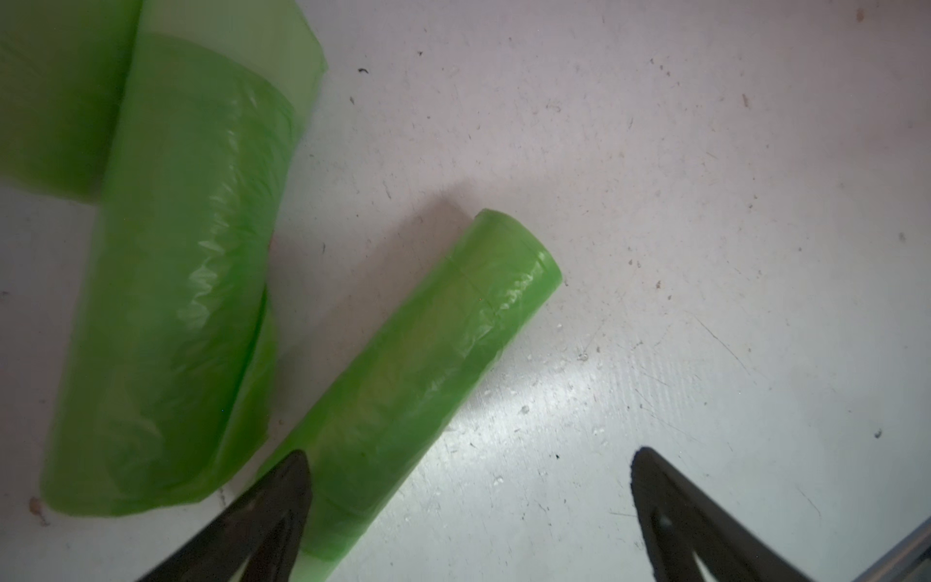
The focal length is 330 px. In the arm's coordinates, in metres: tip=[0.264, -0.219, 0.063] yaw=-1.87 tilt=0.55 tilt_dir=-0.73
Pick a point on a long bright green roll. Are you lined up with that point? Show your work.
Long bright green roll: pixel (379, 417)
Where the gripper would land: (438, 410)
Error right in the image ≈ -0.025 m
Error up in the image ≈ 0.012 m (measured parallel to the ground, though from here the point appears below the landing spot)
Image right, in the arm's axes = (cos(yaw), sin(yaw)) = (cos(-1.87), sin(-1.87)) = (-0.295, -0.956)
Image up, in the arm's axes = (-sin(yaw), cos(yaw)) = (0.956, -0.295)
Move = error right · image right + error up · image up = -0.025 · (-0.295, -0.956) + 0.012 · (0.956, -0.295) = (0.019, 0.020) m
New position = tip + move = (0.264, -0.219) + (0.019, 0.020) = (0.283, -0.199) m
Distance to move = √(0.019² + 0.020²) = 0.028 m
Lined up (within 0.02 m)? 0.028 ≥ 0.02, so no
